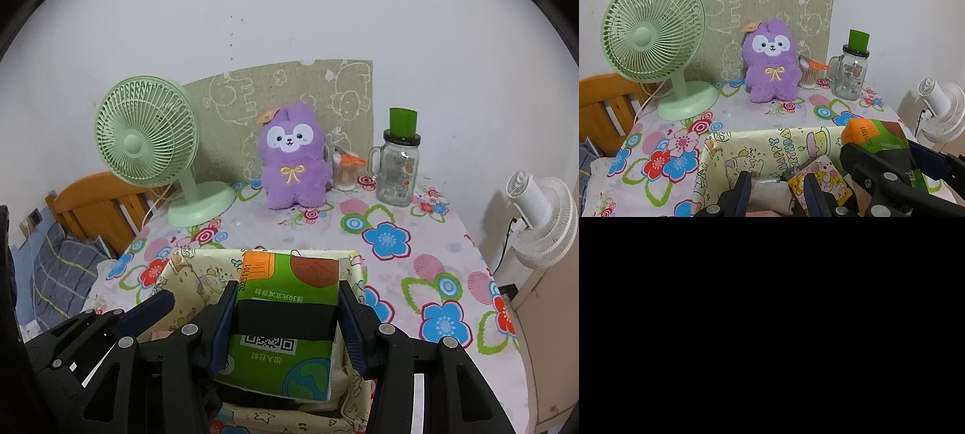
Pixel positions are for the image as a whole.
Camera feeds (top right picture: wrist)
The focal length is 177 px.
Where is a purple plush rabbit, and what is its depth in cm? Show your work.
Location: (772, 65)
Opposite edges: (746, 65), (798, 57)
Size in pixels = √((798 - 746)² + (65 - 57)²) = 53 px
True size ≈ 12.6 cm
Distance from the camera = focal length · true size / size in pixels = 177 · 12.6 / 53 = 42.1 cm
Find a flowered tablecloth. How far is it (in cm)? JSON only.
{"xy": [665, 154], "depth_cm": 28.8}
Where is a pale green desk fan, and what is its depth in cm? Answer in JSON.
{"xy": [652, 36], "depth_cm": 20.5}
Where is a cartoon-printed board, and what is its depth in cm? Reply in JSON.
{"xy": [722, 16], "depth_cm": 39.1}
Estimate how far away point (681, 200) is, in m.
0.22
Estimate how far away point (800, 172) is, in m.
0.18
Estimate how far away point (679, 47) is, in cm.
24.9
